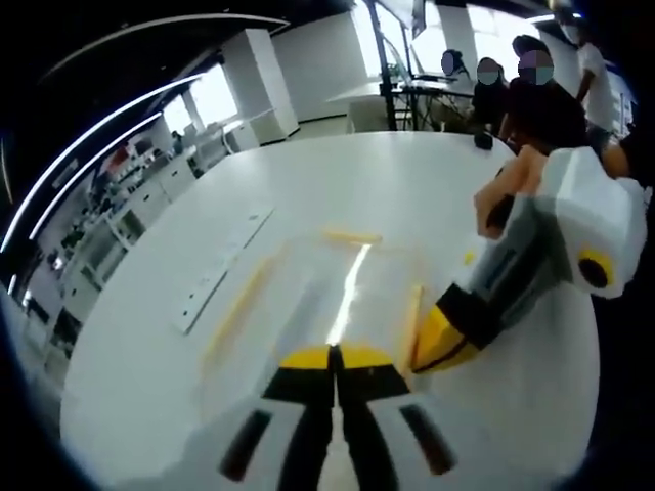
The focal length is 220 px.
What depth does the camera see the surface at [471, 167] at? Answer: It's roughly 39.0 cm from the lens.
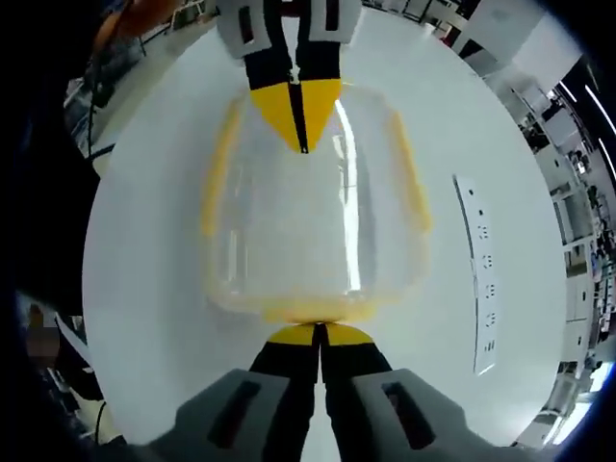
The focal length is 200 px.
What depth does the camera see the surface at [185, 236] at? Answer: It's roughly 17.9 cm from the lens.
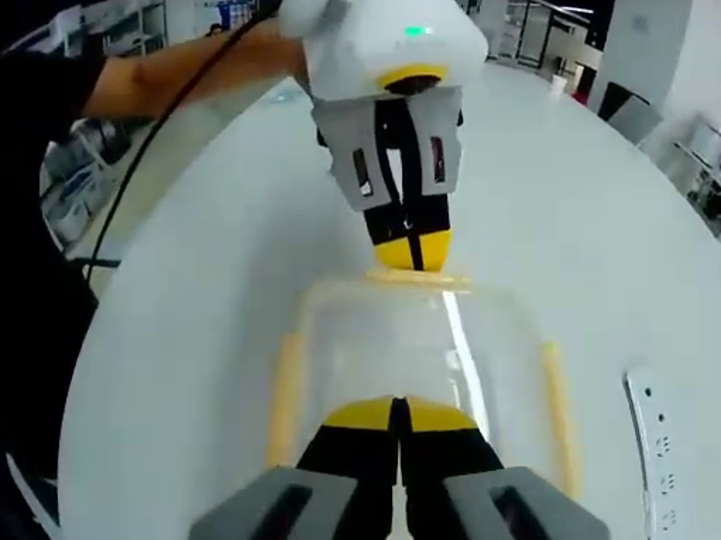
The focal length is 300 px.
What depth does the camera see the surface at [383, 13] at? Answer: It's roughly 7.5 cm from the lens.
